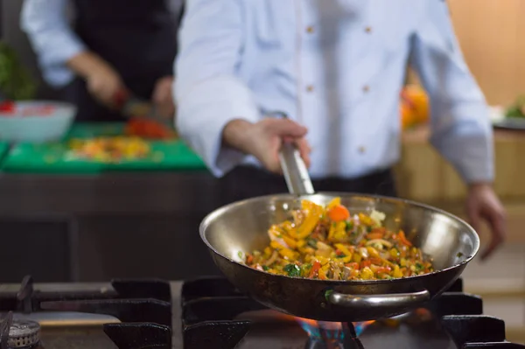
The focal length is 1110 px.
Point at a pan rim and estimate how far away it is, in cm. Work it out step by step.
Pixel: (340, 194)
Opposite edges: (199, 228), (477, 241)
Span in pixels = sqrt((477 - 199)^2 + (241 - 228)^2) = 278 px
Physical span ≈ 31.9 cm
Distance = focal length * physical span / span in pixels = 1110 * 31.9 / 278 = 127.4 cm
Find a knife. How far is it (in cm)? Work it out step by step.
Pixel: (137, 108)
Opposite edges: (114, 96), (171, 124)
Span in pixels = sqrt((171 - 114)^2 + (124 - 96)^2) = 64 px
Physical span ≈ 14.5 cm
Distance = focal length * physical span / span in pixels = 1110 * 14.5 / 64 = 251.5 cm
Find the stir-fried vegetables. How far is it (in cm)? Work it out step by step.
Pixel: (339, 247)
Opposite edges: (248, 254), (430, 259)
Span in pixels = sqrt((430 - 248)^2 + (259 - 254)^2) = 182 px
Physical span ≈ 20.9 cm
Distance = focal length * physical span / span in pixels = 1110 * 20.9 / 182 = 127.5 cm
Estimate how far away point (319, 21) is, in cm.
172.1
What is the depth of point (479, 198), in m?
1.746
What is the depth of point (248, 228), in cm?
133.3
